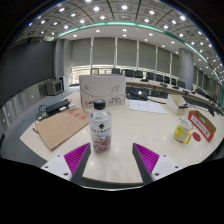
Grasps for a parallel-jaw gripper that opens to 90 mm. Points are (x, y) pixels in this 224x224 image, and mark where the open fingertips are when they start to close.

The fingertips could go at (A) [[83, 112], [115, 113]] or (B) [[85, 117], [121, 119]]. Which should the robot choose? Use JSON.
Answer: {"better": "A", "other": "misses"}

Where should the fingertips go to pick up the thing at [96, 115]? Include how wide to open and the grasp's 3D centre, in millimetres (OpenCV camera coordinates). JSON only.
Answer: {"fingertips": [[82, 113], [116, 113]], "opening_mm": 86, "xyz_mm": [-34, 4, 223]}

